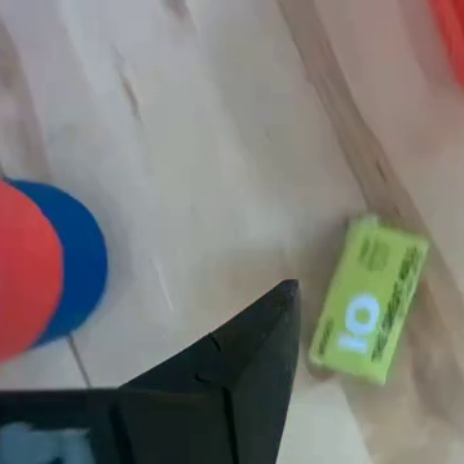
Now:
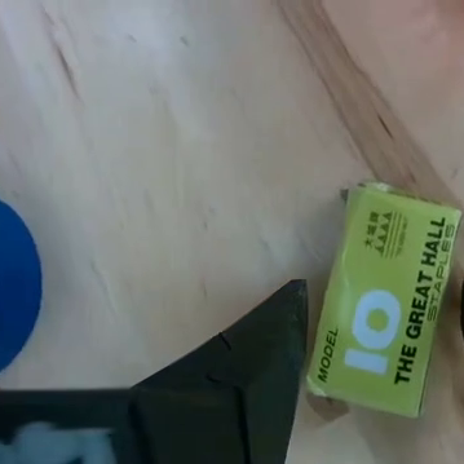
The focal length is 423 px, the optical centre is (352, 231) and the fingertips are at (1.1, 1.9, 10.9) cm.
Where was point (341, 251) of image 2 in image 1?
[341, 265]
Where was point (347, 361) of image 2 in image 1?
[338, 342]
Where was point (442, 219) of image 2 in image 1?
[414, 247]
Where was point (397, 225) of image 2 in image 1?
[382, 249]
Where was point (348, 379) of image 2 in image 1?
[338, 355]
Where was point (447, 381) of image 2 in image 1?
[407, 361]
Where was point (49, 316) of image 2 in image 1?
[113, 292]
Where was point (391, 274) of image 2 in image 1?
[374, 284]
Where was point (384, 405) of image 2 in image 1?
[363, 374]
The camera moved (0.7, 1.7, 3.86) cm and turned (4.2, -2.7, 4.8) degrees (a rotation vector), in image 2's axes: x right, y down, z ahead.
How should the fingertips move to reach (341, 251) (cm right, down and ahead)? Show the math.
Same point in image 1: (341, 265)
Lens distortion: small
Corrected for the turn = (341, 265) rotated by (-4.2, 2.7, -4.8) degrees = (365, 296)
Parallax in y = 296 - 251 = 45 px
Pixels from centre = 296 - 231 = 65 px
Depth = (focal length * move down - pixels from centre * move ahead) / parallax = (423 * 1.7 - 65 * 3.86) / 45 = (719.1 - 250.9) / 45 = 468.2 / 45 = 10.4 cm
Right of the camera = (x - centre x) * depth / focal length = (341 - 352) * 10.4 / 423 = -0.3 cm
Down from the camera = (y - centre y) * depth / focal length = (251 - 231) * 10.4 / 423 = 0.5 cm
Offset = (right, down, depth) - fingertips = (-0.3, 0.5, 10.4) - (1.1, 1.9, 10.9) = (-1.4, -1.4, -0.5) cm
Would the fingertips close on that exact spot? maybe
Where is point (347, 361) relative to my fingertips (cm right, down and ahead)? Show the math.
Same point in image 1: (338, 342)
Lens distortion: small
Corrected for the turn = (338, 342) rotated by (-4.2, 2.7, -4.8) degrees = (369, 376)
Parallax in x = 369 - 347 = 22 px
Pixels from centre = 369 - 352 = 17 px
Depth = (focal length * move right - pixels from centre * move ahead) / parallax = (423 * 0.7 - 17 * 3.86) / 22 = (296.1 - 65.62) / 22 = 230.48 / 22 = 10.5 cm
Right of the camera = (x - centre x) * depth / focal length = (347 - 352) * 10.5 / 423 = -0.1 cm
Down from the camera = (y - centre y) * depth / focal length = (361 - 231) * 10.5 / 423 = 3.2 cm
Offset = (right, down, depth) - fingertips = (-0.1, 3.2, 10.5) - (1.1, 1.9, 10.9) = (-1.2, 1.3, -0.4) cm
Would the fingertips close on that exact spot? maybe
